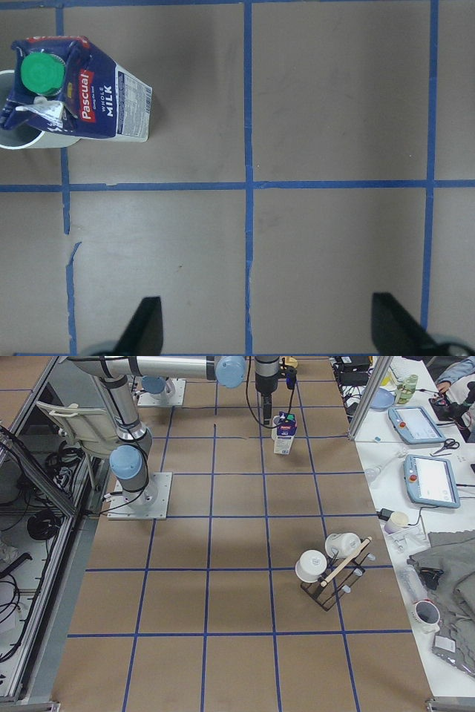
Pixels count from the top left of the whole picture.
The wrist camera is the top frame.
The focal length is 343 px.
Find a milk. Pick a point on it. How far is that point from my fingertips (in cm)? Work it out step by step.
Where the fingertips would meet: at (264, 304), depth ≈ 16.0 cm
Milk: at (81, 100), depth ≈ 28.1 cm
Ahead = object depth - fingertip depth = 28.1 - 16.0 = 12.1 cm
Right of the fingertips ≈ -14.2 cm
Down from the fingertips ≈ -12.2 cm
Total distance = sqrt(ahead^2 + right^2 + down^2) = sqrt(12.1^2 + (-14.2)^2 + (-12.2)^2) = 22.3 cm
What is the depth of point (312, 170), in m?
0.45
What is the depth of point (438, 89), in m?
0.44
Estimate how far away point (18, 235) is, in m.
0.46
